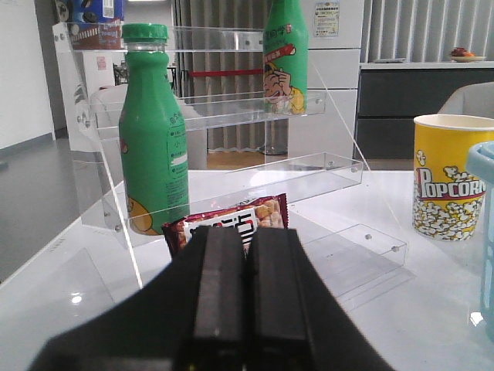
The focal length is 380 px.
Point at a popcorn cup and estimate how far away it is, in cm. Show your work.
Position in the image: (450, 174)
Edges: (452, 240), (454, 114)
Span in pixels = √((454 - 452)² + (240 - 114)²) = 126 px
Real span ≈ 19.6 cm
Depth = focal length · real span / span in pixels = 380 · 19.6 / 126 = 59.1 cm
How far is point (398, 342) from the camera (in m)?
0.38
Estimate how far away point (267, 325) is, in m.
0.07
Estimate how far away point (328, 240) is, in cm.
58.4
